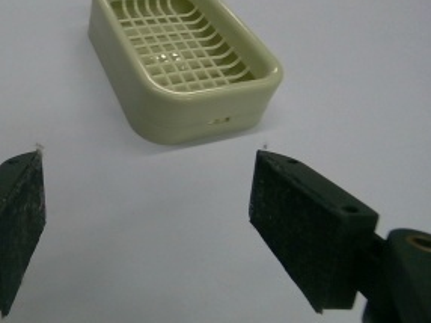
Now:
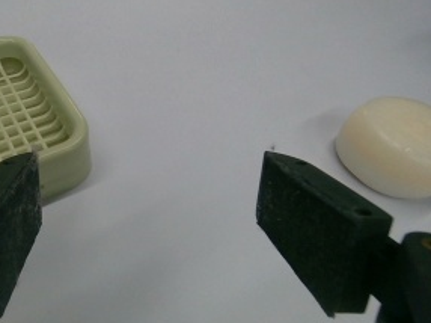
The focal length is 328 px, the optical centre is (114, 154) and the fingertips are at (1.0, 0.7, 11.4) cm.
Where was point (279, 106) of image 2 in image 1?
out of view
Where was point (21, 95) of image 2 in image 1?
[194, 34]
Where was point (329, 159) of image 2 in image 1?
out of view
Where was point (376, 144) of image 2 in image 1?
out of view
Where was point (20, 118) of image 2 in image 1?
[198, 54]
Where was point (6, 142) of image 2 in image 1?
[190, 73]
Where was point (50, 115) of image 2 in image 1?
[230, 55]
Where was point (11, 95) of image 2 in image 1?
[185, 32]
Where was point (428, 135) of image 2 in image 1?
out of view
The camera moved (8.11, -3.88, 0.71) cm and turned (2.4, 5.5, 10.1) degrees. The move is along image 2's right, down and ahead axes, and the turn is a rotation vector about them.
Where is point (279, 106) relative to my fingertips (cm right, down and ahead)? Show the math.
Match in image 1: out of view, so can't triangulate
Depth by eye ≈ 25.5 cm
Right of the camera = (x - centre x) × depth / focal length = (279 - 114) × 25.5 / 328 = 12.8 cm
Down from the camera = (y - centre y) × depth / focal length = (106 - 154) × 25.5 / 328 = -3.7 cm
Offset = (right, down, depth) - fingertips = (12.8, -3.7, 25.5) - (1.0, 0.7, 11.4) = (11.8, -4.4, 14.1) cm
If I closed now, would that point be between the fingertips? no
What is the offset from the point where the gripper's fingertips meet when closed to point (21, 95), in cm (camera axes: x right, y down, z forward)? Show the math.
Match in image 1: (194, 34)
Lens distortion: small
Corrected for the turn = (194, 34) rotated by (-2.4, -5.5, -10.1) degrees = (140, 42)
Shift in x = 140 - 21 = 119 px
Pixels from centre = 140 - 114 = 26 px
Depth = (focal length × move right - pixels from centre × move ahead) / shift = (328 × 8.11 - 26 × 0.71) / 119 = (2660.08 - 18.46) / 119 = 2641.62 / 119 = 22.2 cm
Right of the camera = (x - centre x) × depth / focal length = (21 - 114) × 22.2 / 328 = -6.3 cm
Down from the camera = (y - centre y) × depth / focal length = (95 - 154) × 22.2 / 328 = -4.0 cm
Offset = (right, down, depth) - fingertips = (-6.3, -4.0, 22.2) - (1.0, 0.7, 11.4) = (-7.3, -4.7, 10.8) cm
If I closed now, would that point be between the fingertips? no
